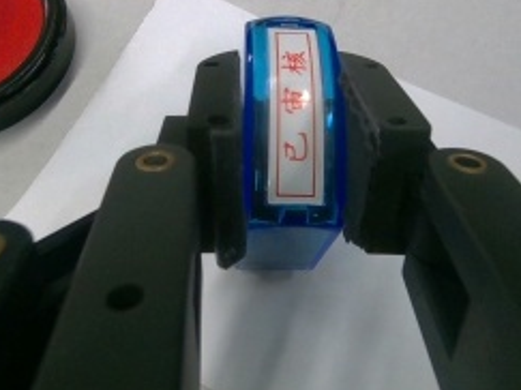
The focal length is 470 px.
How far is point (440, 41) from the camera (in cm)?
16.5
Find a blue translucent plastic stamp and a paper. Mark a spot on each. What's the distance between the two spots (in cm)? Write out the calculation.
Blue translucent plastic stamp: at (294, 133), depth ~ 10.1 cm
Paper: at (309, 333), depth ~ 12.3 cm
Gap across the image ~ 5.3 cm
Depth gap = 12.3 - 10.1 = 2.2 cm
Total distance = sqrt(gap across the image**2 + depth gap**2) = sqrt(5.3**2 + 2.2**2) = 5.7 cm
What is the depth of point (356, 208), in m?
0.09
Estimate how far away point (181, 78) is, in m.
0.15
